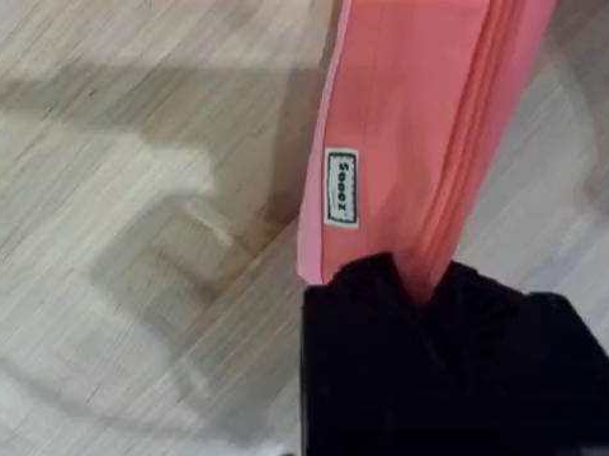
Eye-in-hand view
How far does the camera sit from the surface at [216, 307]? Measure in cm. Digits only.
25.4

How far does the camera sit from the surface at [8, 147]? Measure in cm. Digits only.
21.7

Is the surface at [248, 276] less than 40 cm from the camera? Yes or no?
Yes.

What's the depth to the surface at [113, 281]? Measure in cm. Digits only.
23.8

Let me know whether the surface at [294, 295] is farther from the camera than 41 cm. Yes or no?
No.

Where along the depth axis is the surface at [98, 417], counting from the camera? Measure in cm. Digits only.
24.7

Let me know the depth of the surface at [57, 257]. Measure in cm. Digits only.
23.0

Now find how far the surface at [113, 281] is from the surface at [248, 276]. Measure in cm. Digits only.
7.0

